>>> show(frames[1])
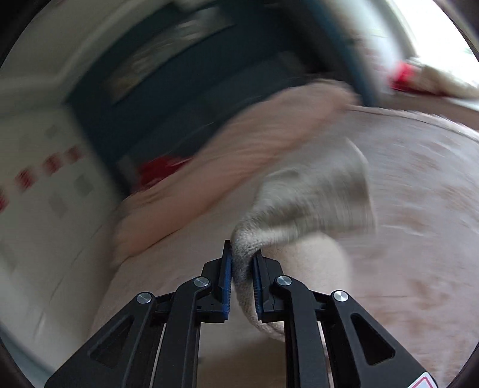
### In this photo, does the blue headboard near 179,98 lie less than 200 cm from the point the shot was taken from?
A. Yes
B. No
A. Yes

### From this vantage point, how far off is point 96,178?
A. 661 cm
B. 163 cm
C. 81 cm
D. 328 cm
B. 163 cm

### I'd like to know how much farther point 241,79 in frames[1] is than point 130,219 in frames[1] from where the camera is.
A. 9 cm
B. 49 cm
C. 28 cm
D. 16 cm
B. 49 cm

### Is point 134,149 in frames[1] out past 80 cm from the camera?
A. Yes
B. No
A. Yes

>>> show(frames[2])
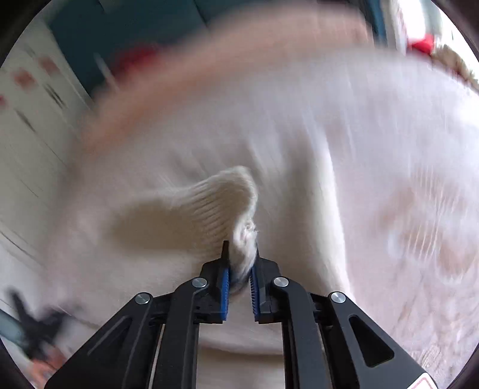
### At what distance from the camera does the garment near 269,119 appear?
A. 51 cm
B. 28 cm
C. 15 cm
B. 28 cm

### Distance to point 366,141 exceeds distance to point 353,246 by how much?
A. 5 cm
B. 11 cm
A. 5 cm

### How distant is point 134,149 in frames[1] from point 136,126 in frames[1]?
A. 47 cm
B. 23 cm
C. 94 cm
B. 23 cm

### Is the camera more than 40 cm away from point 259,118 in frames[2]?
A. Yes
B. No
B. No

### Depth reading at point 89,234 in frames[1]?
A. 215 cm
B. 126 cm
B. 126 cm

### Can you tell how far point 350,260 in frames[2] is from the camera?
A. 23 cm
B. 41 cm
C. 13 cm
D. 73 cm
C. 13 cm

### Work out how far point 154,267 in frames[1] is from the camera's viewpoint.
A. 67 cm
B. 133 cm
A. 67 cm

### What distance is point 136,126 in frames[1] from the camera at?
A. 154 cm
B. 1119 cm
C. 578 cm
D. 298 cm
A. 154 cm

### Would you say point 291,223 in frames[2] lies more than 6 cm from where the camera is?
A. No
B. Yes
B. Yes

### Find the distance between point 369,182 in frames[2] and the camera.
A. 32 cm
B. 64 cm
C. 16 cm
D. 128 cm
C. 16 cm

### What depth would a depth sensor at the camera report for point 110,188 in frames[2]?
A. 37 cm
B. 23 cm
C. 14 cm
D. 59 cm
A. 37 cm

